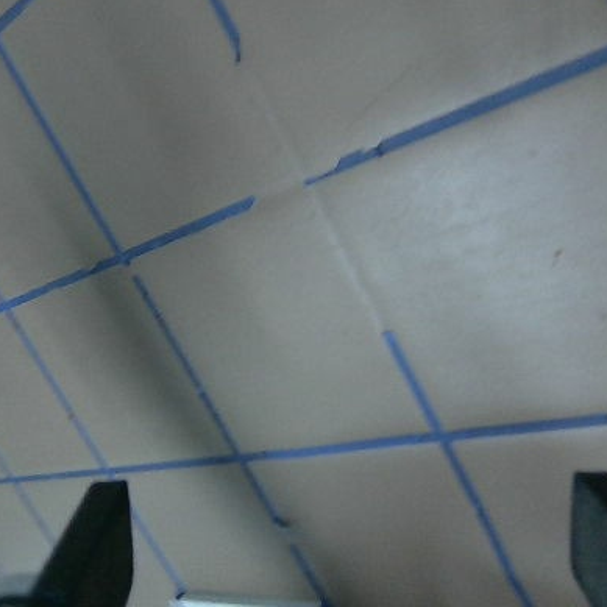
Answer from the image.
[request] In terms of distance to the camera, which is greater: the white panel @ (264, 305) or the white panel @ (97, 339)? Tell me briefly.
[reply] the white panel @ (97, 339)
